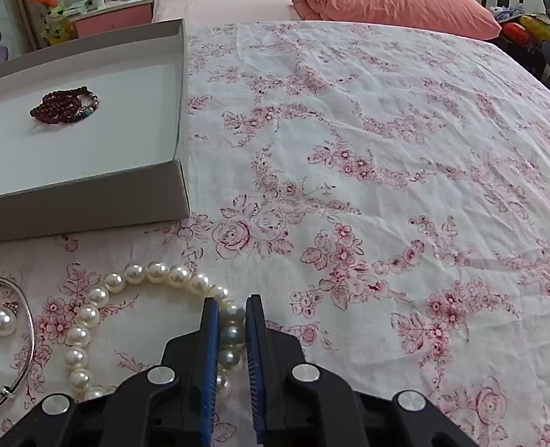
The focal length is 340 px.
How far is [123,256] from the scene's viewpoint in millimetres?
142

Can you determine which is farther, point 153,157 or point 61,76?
point 61,76

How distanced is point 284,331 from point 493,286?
103 millimetres

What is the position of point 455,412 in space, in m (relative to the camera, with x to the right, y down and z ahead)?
(0.071, 0.070, 0.103)

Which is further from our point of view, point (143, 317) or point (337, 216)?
point (337, 216)

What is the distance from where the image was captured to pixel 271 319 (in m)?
0.128

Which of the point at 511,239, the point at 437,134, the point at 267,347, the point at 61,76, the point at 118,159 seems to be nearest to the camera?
the point at 267,347

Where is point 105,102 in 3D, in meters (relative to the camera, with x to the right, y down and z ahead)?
(-0.124, -0.091, 0.222)

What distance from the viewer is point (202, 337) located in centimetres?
9.3

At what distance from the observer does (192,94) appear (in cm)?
23.0

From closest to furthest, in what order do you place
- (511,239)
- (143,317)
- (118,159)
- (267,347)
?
(267,347), (143,317), (511,239), (118,159)

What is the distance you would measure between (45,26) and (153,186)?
2.159 m

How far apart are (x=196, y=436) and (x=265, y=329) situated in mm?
40

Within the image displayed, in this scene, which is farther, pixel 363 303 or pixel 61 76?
pixel 61 76

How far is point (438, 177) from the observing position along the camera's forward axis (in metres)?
0.183

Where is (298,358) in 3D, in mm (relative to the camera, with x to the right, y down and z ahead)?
(7, 35, 86)

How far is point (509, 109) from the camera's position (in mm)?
251

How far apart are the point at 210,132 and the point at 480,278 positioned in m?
0.169

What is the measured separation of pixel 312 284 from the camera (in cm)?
13.8

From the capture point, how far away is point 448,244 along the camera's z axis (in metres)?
0.153

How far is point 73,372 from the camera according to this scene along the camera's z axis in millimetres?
105

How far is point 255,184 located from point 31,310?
0.407 ft

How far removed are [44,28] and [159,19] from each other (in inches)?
38.62
